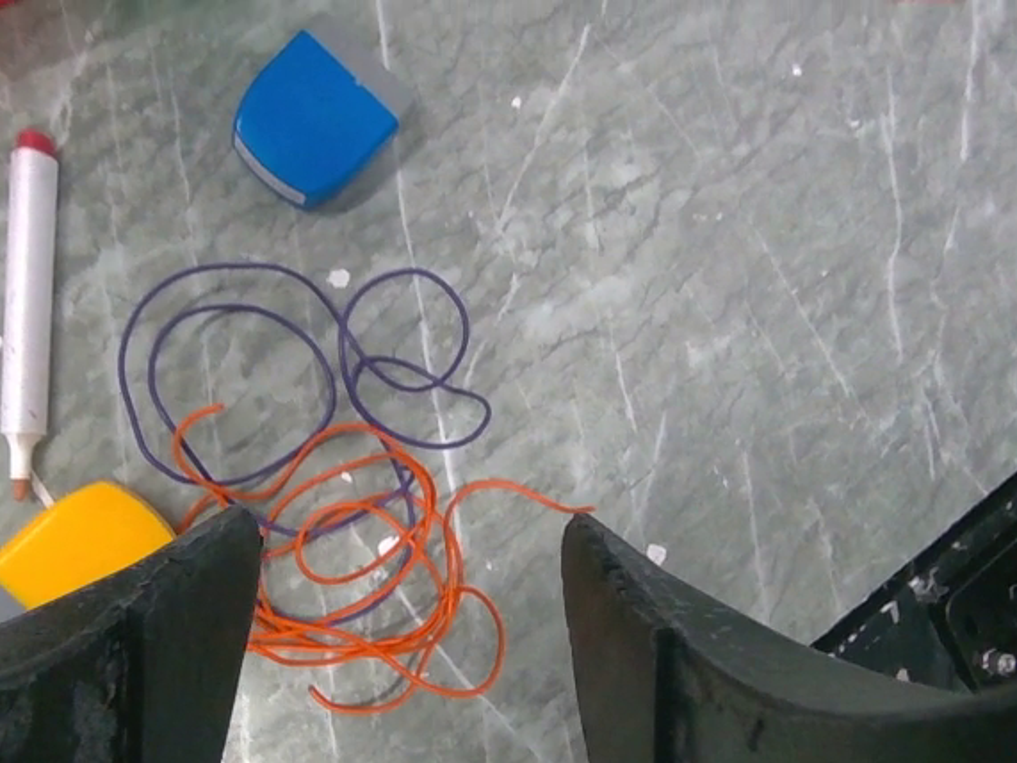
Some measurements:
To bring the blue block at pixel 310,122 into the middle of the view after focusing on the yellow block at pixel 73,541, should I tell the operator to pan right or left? Right
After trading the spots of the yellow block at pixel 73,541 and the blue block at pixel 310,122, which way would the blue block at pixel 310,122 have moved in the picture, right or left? Left
